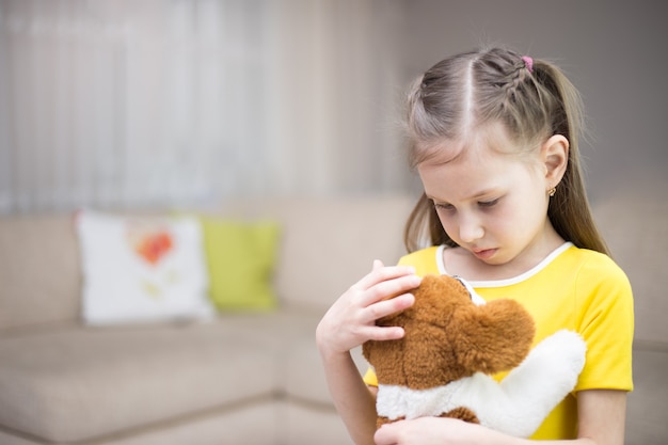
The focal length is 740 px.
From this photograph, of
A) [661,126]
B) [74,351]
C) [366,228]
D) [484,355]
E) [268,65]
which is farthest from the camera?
[268,65]

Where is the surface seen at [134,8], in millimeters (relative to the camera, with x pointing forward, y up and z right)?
(2998, 866, -803)

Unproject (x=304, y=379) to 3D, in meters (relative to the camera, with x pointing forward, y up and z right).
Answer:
(2.14, -0.45, -0.08)

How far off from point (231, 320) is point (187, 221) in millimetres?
412

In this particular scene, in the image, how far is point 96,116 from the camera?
2938mm

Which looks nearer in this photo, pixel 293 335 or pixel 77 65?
pixel 293 335

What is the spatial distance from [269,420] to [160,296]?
2.03 ft

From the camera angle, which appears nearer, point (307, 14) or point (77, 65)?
point (77, 65)

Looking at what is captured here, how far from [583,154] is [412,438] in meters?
0.45

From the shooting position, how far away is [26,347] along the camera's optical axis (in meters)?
2.11

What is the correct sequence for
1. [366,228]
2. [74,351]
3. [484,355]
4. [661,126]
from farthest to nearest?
1. [366,228]
2. [74,351]
3. [661,126]
4. [484,355]

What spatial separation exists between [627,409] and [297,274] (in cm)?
172

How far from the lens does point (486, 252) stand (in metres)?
0.87

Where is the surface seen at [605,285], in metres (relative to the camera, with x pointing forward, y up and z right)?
(0.83, -0.07, 0.30)

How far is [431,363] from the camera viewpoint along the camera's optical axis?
0.76 metres

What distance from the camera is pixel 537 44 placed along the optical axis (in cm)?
137

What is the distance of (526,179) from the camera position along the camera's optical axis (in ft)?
2.78

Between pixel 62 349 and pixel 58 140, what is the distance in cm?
105

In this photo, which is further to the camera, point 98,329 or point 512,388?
point 98,329

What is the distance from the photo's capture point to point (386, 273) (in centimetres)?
81

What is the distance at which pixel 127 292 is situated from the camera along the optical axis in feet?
8.07

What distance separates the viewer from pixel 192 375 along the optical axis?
202 centimetres

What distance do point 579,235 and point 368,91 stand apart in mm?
2874
